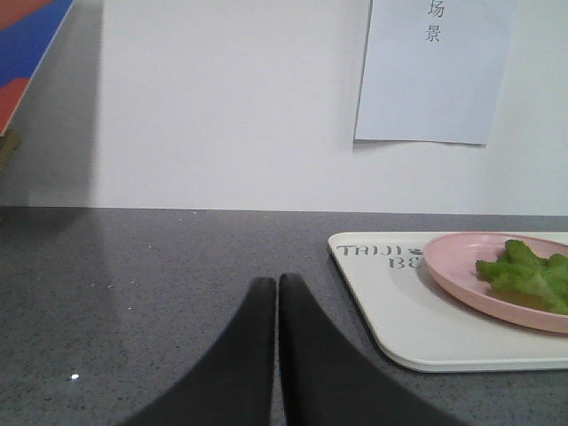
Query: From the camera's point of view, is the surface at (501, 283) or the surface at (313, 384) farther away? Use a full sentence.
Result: Given the surface at (313, 384) and the surface at (501, 283), the farther one from the lens is the surface at (501, 283).
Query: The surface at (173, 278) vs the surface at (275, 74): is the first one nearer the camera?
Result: yes
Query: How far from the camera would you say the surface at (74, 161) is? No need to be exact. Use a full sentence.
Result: The camera sees the surface at (74, 161) at a depth of 67 centimeters.
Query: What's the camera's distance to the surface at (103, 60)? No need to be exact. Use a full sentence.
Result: In this image, the depth of the surface at (103, 60) is roughly 63 centimeters.
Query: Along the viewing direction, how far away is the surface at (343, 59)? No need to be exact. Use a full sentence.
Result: The camera depth at the surface at (343, 59) is 64 centimeters.
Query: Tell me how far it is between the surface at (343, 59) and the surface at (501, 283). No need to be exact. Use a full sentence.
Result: Taking depth into account, the surface at (343, 59) and the surface at (501, 283) are 38 centimeters apart.
